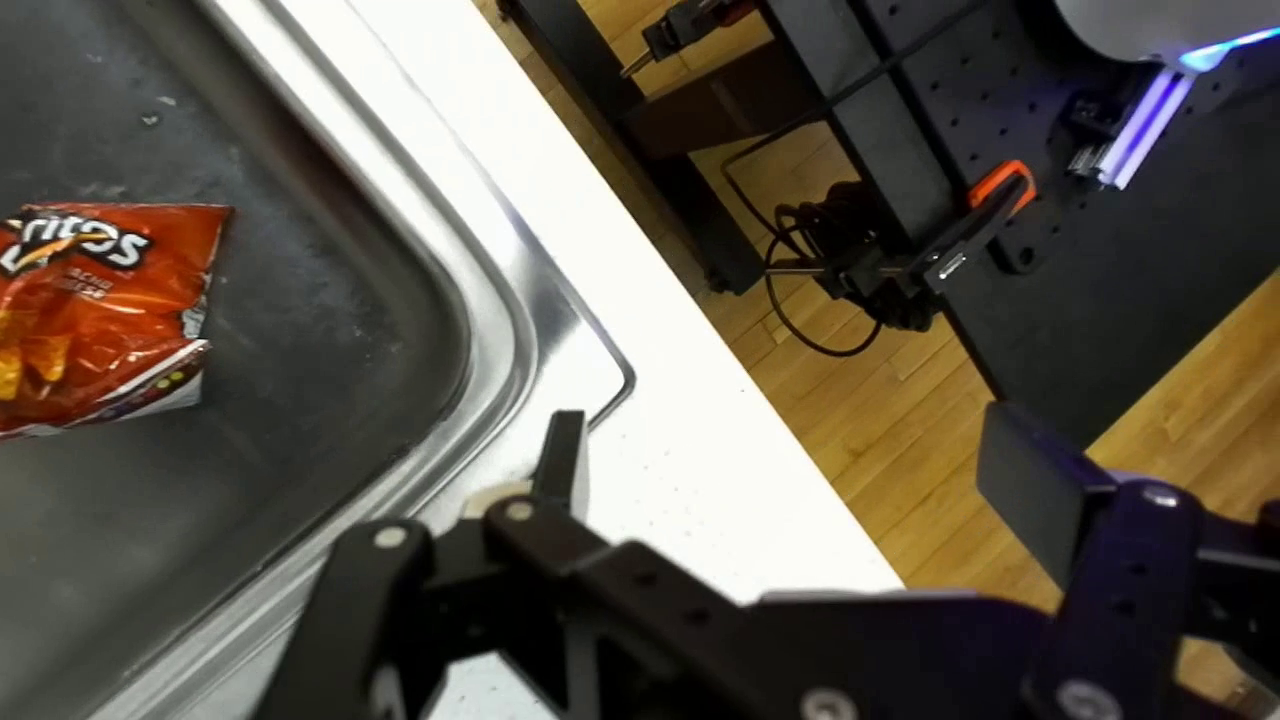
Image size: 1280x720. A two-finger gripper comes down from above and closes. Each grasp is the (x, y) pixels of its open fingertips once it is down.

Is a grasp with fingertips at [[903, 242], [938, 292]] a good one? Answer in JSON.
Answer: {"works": true}

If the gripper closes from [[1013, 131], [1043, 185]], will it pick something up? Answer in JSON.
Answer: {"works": false, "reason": "slips"}

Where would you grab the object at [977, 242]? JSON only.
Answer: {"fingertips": [[941, 190], [984, 272]]}

